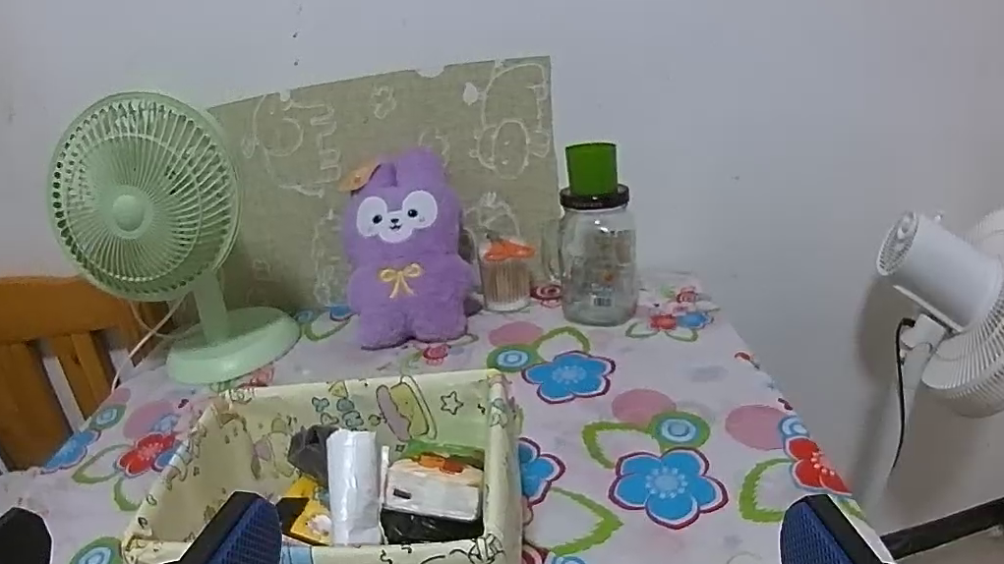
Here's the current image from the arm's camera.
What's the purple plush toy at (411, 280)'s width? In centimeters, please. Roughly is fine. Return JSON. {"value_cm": 12}
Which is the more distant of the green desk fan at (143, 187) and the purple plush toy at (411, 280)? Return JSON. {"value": "purple plush toy"}
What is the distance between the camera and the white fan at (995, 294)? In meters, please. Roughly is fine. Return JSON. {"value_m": 0.58}
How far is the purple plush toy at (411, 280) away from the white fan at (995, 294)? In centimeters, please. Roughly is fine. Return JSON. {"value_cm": 69}
